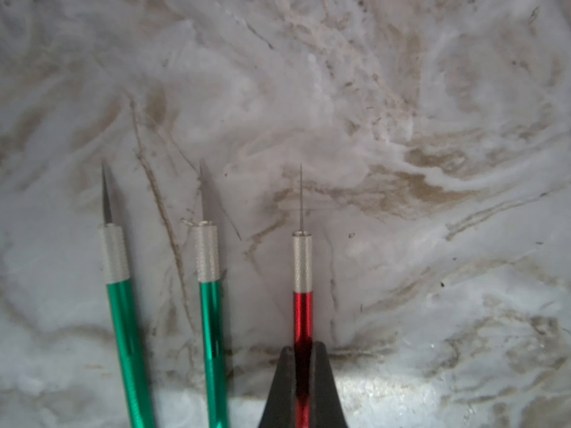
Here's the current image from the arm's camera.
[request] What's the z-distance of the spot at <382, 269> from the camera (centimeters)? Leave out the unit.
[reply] 9.4
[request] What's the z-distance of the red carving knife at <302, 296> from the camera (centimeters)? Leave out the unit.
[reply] 9.3
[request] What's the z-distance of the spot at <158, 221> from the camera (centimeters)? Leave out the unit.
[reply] 9.8
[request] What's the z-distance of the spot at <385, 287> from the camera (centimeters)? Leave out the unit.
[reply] 9.4
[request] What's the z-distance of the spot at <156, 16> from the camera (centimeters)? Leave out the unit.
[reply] 9.6
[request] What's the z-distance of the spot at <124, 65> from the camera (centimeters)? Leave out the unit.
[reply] 9.7
